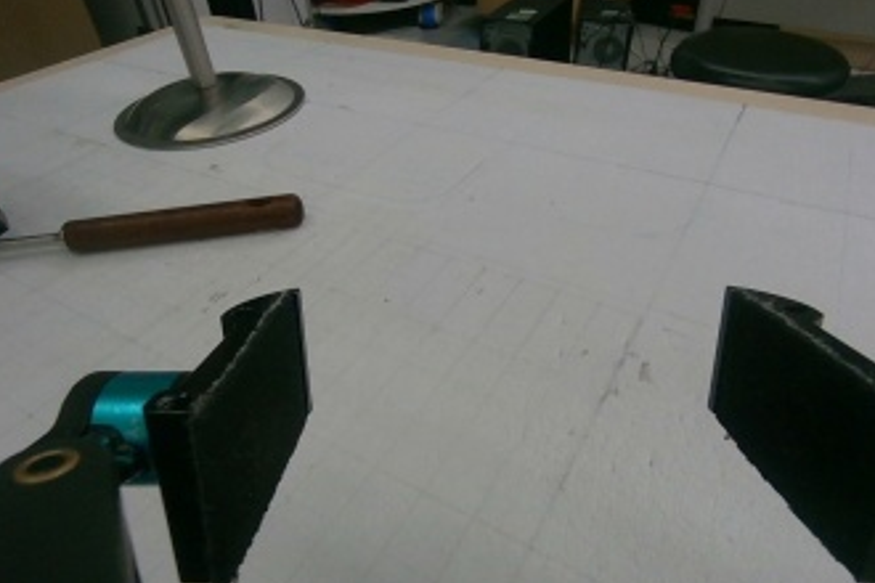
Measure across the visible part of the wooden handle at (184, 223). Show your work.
Physical span ≈ 12.4 cm
Edges: (65, 238), (302, 209)
Span in pixels = sqrt((302 - 65)^2 + (238 - 209)^2) = 239 px
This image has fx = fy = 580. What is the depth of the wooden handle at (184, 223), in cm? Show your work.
Distance from the camera = focal length * physical span / span in pixels = 580 * 12.4 / 239 = 30.1 cm
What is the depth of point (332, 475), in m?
0.200
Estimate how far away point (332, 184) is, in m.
0.359
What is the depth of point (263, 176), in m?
0.371
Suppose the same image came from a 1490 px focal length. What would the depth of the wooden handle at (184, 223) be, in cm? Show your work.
Distance from the camera = focal length * physical span / span in pixels = 1490 * 12.4 / 239 = 77.3 cm
